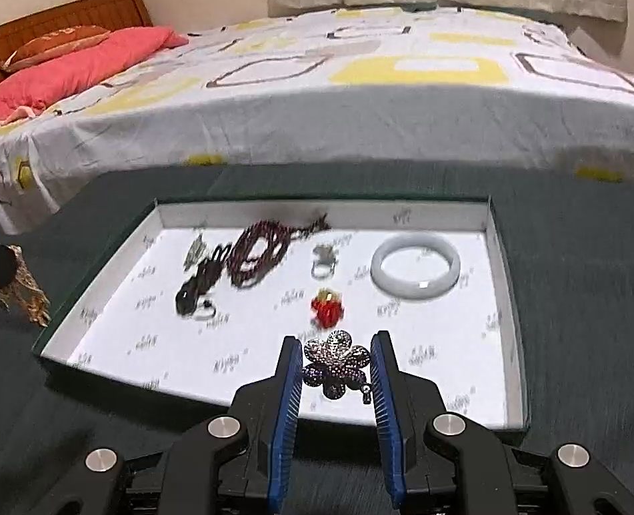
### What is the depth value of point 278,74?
65.7 centimeters

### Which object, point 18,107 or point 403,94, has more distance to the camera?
Point 18,107

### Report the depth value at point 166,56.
128.5 centimeters

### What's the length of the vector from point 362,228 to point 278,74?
43.5 centimeters

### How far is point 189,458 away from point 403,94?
49.6 centimeters

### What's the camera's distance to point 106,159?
67.0 centimeters

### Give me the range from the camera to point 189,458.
7.0 centimeters

